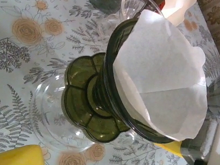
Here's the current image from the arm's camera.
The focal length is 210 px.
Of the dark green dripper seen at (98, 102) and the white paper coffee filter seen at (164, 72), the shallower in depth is the white paper coffee filter.
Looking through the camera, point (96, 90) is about 21.0 cm away.
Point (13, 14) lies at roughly 30.3 cm from the camera.
